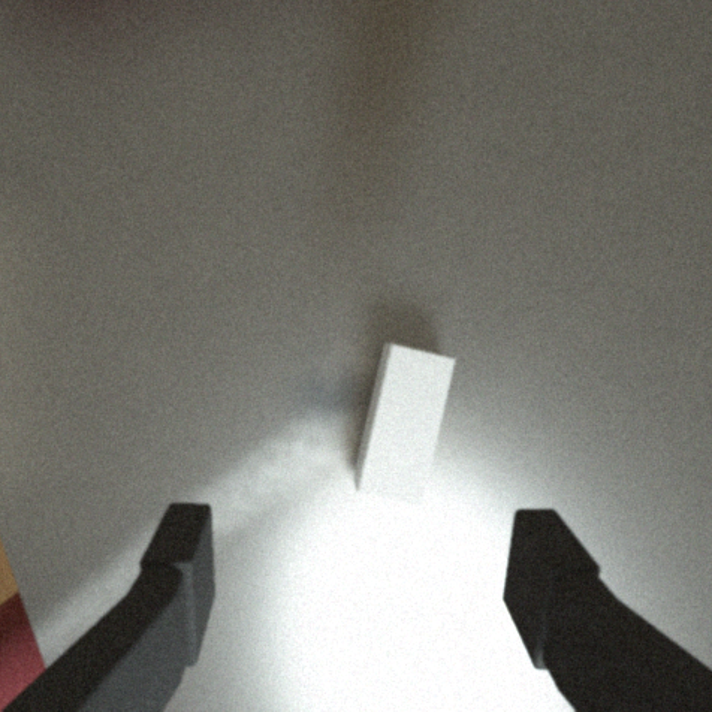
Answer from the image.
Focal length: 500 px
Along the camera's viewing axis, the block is thirty-four centimetres out.
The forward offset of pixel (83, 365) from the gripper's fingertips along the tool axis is twenty-eight centimetres.
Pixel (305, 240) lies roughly thirty-one centimetres from the fingertips.
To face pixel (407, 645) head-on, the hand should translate six centimetres right and twenty-six centimetres down.
